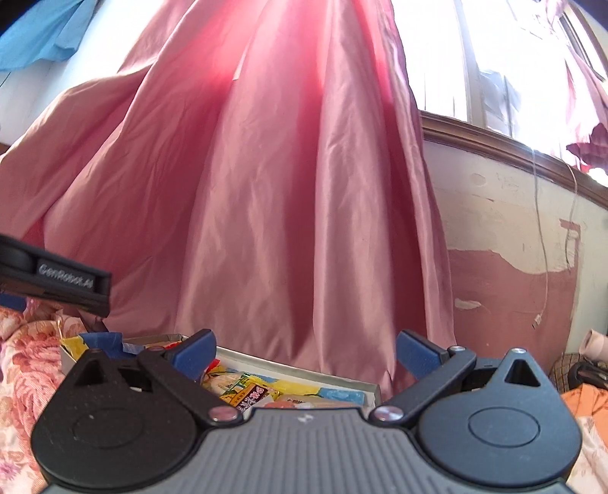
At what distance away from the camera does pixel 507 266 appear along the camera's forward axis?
0.505 m

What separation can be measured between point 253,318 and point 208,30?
21.94 inches

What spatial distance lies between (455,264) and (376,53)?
0.439 metres

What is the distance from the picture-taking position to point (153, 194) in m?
0.484

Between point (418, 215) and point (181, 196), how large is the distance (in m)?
0.459

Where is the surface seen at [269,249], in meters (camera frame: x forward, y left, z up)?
(0.444, 0.059, 0.024)

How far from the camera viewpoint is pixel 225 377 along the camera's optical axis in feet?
1.079

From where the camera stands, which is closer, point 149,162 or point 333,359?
point 333,359

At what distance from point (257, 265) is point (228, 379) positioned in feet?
0.626

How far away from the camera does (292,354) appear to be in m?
0.477

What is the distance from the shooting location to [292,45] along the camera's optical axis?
1.358ft

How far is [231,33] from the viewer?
42.6 cm

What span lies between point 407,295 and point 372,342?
0.087 metres

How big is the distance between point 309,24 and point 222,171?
37.0 cm

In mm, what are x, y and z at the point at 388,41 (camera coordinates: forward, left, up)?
(345, -137, 369)

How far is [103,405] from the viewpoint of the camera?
0.049 metres

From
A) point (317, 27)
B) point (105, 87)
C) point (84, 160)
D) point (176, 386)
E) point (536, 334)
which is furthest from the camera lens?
point (536, 334)

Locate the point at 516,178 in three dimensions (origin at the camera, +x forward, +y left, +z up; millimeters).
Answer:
(499, -489, 201)

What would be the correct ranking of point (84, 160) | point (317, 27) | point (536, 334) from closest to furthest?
1. point (84, 160)
2. point (317, 27)
3. point (536, 334)

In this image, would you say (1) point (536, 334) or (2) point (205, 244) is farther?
(1) point (536, 334)

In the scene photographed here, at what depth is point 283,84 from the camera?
0.414m

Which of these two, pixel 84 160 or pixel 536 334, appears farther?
pixel 536 334

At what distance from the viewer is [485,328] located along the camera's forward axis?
511 mm
